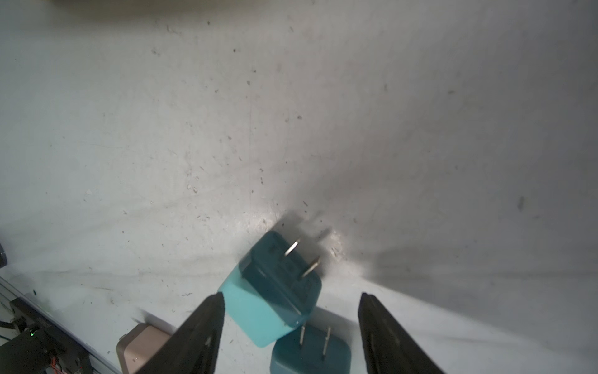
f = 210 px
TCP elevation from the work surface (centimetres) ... 3
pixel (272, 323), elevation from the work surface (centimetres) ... 3
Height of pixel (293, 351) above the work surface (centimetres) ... 2
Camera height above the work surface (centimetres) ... 10
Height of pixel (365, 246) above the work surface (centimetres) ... 0
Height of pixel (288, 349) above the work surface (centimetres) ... 2
